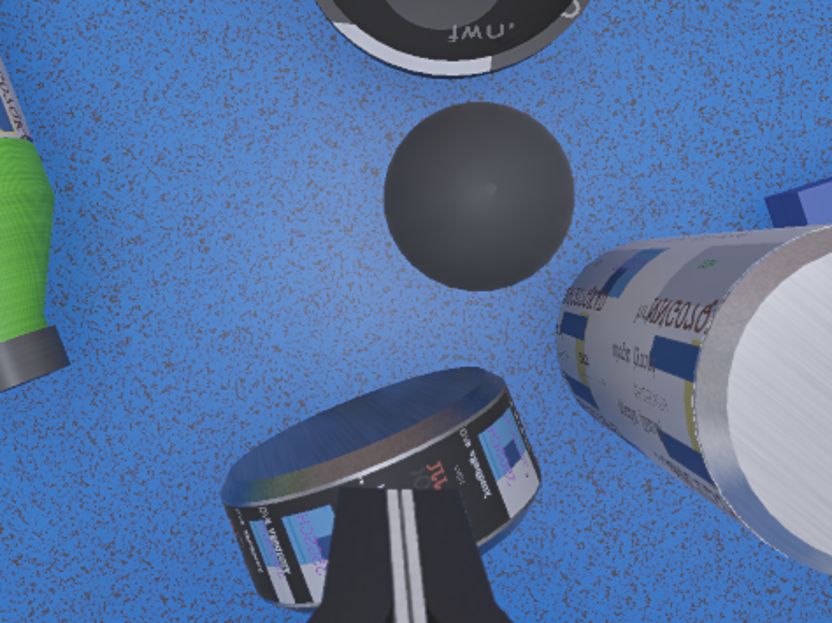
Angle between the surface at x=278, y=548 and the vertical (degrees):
53 degrees
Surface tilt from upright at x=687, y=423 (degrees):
0 degrees
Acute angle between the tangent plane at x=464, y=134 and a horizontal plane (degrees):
37 degrees
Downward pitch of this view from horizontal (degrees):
85 degrees
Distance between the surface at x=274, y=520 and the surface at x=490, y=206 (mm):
96 mm
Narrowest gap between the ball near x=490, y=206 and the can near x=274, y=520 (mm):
22 mm
